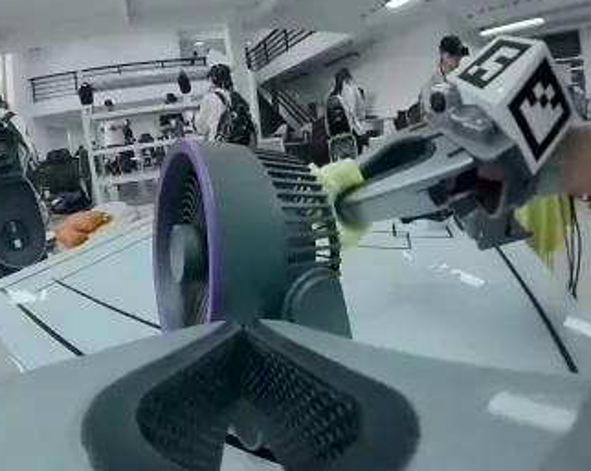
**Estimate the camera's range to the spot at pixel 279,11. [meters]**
3.3 m.

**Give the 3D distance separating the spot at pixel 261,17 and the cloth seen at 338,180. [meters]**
4.4 m.

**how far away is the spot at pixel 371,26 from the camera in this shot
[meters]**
3.9 m.

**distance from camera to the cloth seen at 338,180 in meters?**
0.2 m.

